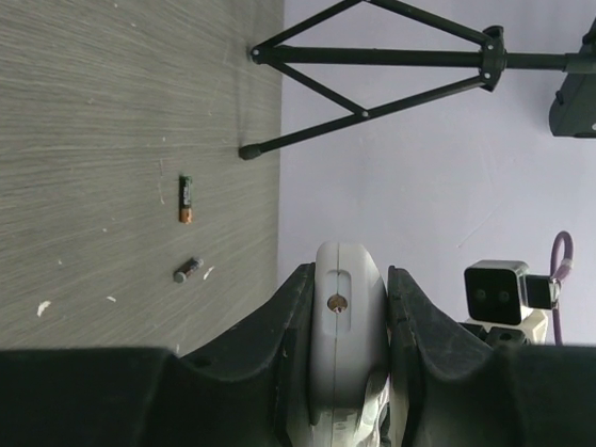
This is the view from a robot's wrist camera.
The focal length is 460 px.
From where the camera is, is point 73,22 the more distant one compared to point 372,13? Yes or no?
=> No.
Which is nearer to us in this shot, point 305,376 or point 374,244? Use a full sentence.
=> In the comparison between point 305,376 and point 374,244, the closer to the camera is point 305,376.
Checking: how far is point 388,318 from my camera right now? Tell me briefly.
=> The picture puts point 388,318 at a depth of 114 mm.
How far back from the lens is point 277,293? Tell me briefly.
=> The z-distance from the camera to point 277,293 is 116 mm.
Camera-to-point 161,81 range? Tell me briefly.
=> The range from the camera to point 161,81 is 393 mm.
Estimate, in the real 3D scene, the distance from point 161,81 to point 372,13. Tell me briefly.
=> Straight-line distance, point 161,81 to point 372,13: 459 mm.
